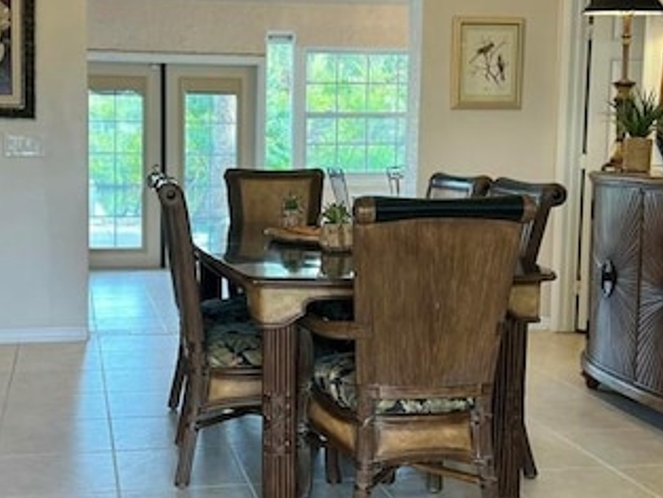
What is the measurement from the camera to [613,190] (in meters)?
4.14

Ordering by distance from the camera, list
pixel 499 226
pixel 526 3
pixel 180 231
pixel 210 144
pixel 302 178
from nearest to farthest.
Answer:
1. pixel 499 226
2. pixel 180 231
3. pixel 302 178
4. pixel 526 3
5. pixel 210 144

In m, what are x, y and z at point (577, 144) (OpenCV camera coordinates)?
(1.45, -0.62, 5.59)

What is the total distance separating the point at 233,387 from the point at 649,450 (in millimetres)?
1710

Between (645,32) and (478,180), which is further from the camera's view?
(645,32)

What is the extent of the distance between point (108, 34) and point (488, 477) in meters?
5.88

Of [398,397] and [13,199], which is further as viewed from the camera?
[13,199]

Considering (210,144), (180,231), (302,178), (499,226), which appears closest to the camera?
(499,226)

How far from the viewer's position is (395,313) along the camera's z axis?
2521 mm

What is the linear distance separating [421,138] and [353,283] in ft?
9.96

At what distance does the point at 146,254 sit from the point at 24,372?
370 cm

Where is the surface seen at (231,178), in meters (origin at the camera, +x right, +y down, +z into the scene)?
(-0.47, -0.33, 4.24)

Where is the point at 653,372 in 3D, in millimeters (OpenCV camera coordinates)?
(1310, 505, 3902)

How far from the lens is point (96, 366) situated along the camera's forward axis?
463cm

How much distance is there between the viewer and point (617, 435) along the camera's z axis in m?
3.87

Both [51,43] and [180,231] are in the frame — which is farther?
[51,43]

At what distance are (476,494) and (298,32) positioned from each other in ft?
18.0

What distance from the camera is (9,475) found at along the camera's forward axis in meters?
3.13

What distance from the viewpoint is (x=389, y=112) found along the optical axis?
825cm

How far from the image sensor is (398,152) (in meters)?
8.29

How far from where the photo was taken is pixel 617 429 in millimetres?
3948

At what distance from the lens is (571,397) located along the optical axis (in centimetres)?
439

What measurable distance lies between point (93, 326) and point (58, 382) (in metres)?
1.35
